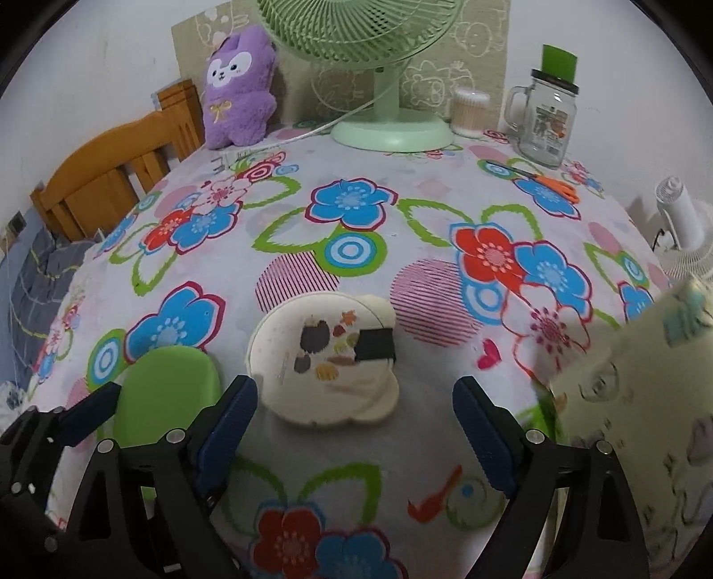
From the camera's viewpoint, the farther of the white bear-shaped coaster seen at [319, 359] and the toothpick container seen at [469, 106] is the toothpick container.
